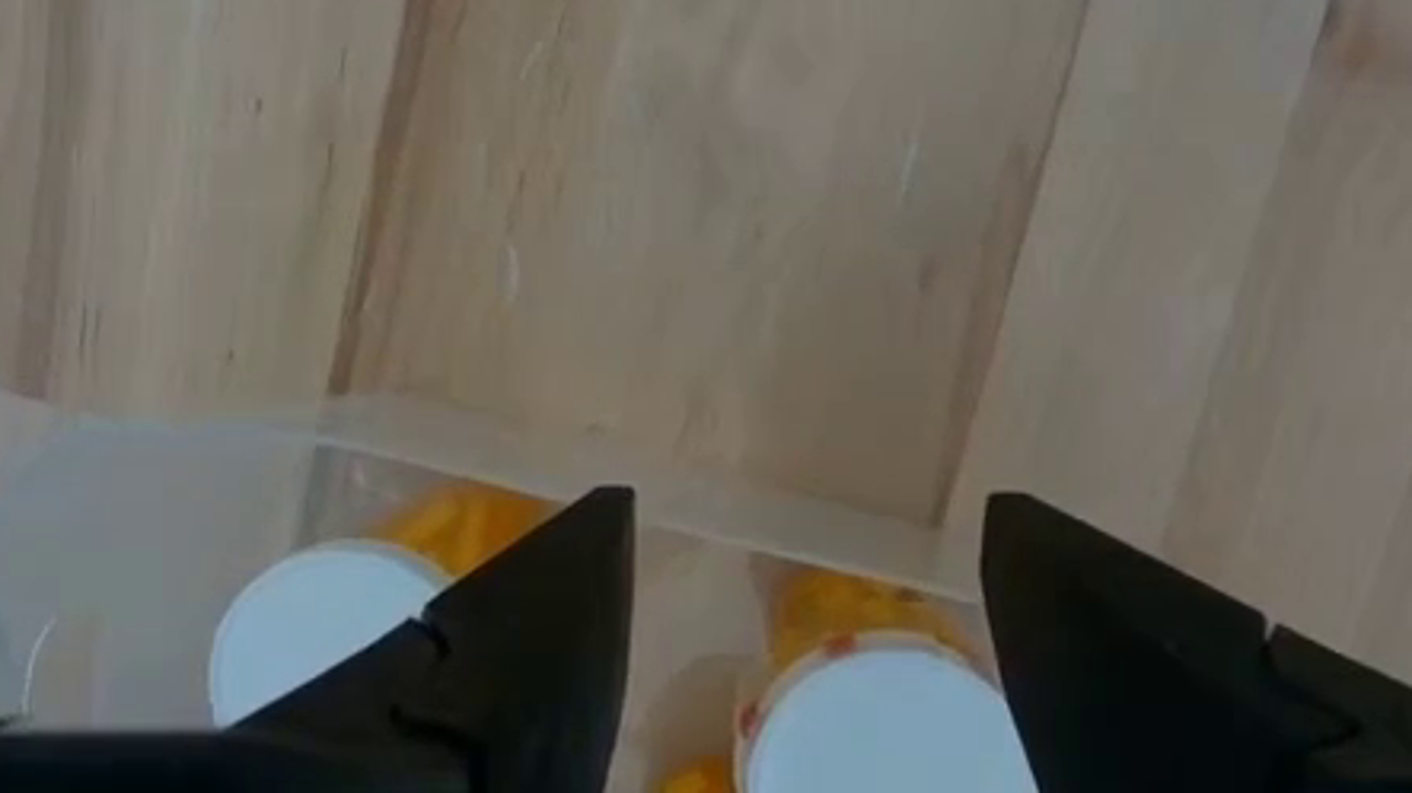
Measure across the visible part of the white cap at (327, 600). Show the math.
True size ≈ 3.8 cm
Edge pixels: (210, 670), (411, 552)
Size in the image = √((411 − 210)² + (670 − 552)²) = 233 px
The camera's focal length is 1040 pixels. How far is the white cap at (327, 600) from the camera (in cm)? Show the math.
Distance = focal length × true size ÷ size in the image = 1040 × 3.8 ÷ 233 = 17.0 cm
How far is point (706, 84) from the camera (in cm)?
21.5
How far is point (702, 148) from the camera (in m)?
0.22
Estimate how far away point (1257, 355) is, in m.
0.22
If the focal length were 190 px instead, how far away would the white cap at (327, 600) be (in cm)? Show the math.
Distance = focal length × true size ÷ size in the image = 190 × 3.8 ÷ 233 = 3.1 cm
